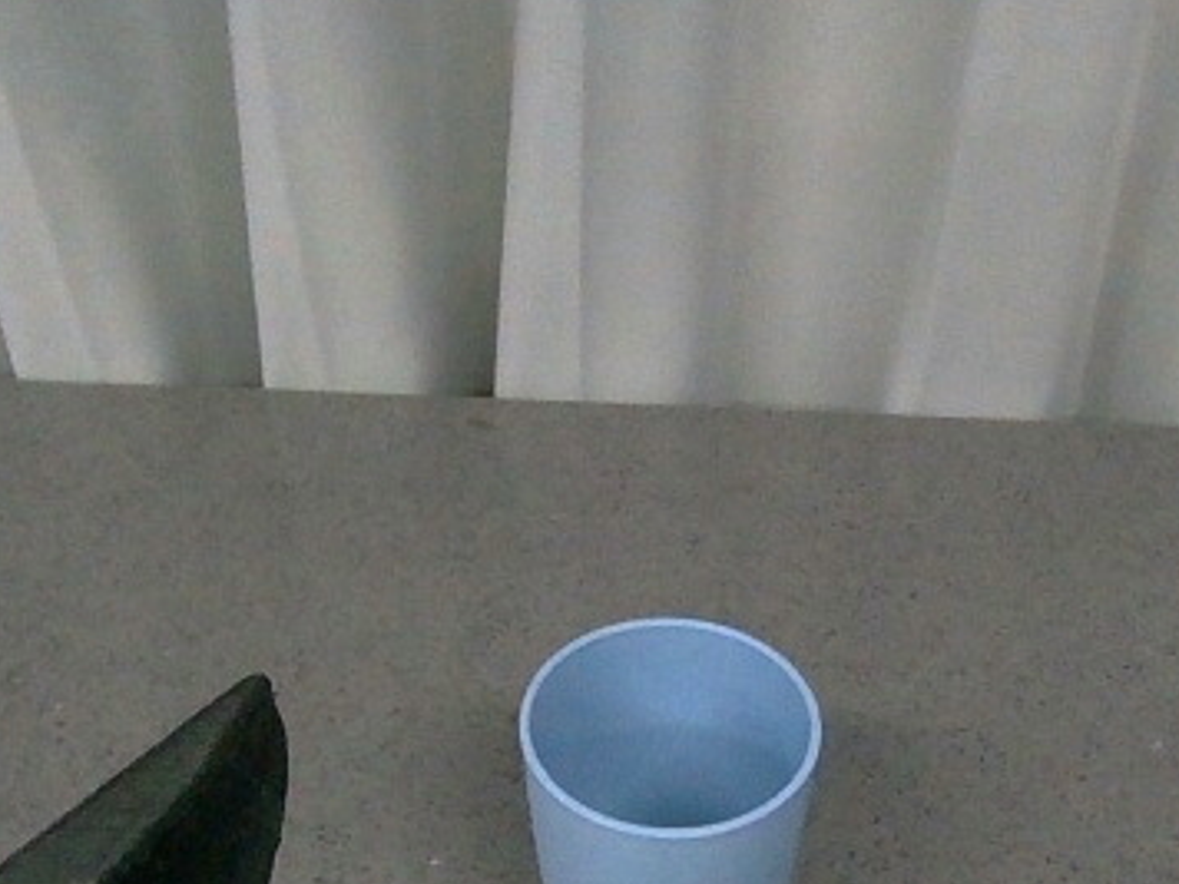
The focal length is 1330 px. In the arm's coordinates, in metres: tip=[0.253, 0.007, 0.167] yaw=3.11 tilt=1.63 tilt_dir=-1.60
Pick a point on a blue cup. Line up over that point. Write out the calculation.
Blue cup: at (673, 733)
Spot straight below the gripper: below the image
Offset right in the image ≈ -0.010 m
Offset up in the image ≈ 0.232 m
Image right, in the arm's axes = (cos(yaw), sin(yaw)) = (cos(3.11), sin(3.11)) = (-1.000, 0.032)
Image up, in the arm's axes = (-sin(yaw), cos(yaw)) = (-0.032, -1.000)
Move = offset right × image right + offset up × image up = -0.010 × (-1.000, 0.032) + 0.232 × (-0.032, -1.000) = (0.003, -0.232) m
Target = tip + move = (0.253, 0.007) + (0.003, -0.232) = (0.256, -0.225) m
Length of the move = √(0.003² + (-0.232)²) = 0.232 m
Already lined up (within 0.02 m)? 0.232 ≥ 0.02, so no
